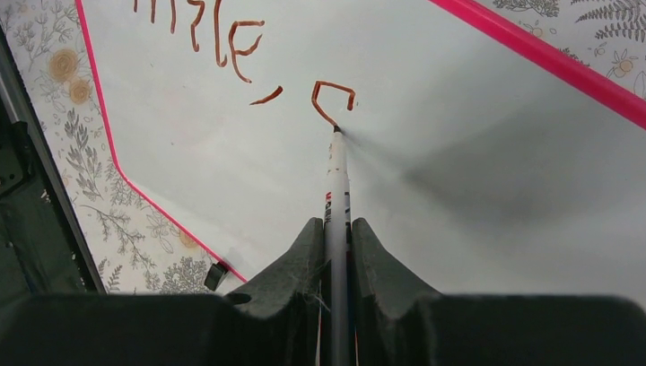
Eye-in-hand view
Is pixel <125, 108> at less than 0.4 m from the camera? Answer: Yes
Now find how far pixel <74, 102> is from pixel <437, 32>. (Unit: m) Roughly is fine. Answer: Looks like 0.45 m.
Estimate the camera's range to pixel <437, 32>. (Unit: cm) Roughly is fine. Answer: Depth: 13 cm.
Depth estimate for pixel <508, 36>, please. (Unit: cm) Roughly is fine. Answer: Its depth is about 12 cm.
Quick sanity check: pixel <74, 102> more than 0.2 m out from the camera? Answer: Yes
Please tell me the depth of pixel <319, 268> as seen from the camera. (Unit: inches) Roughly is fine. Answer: About 4 in.
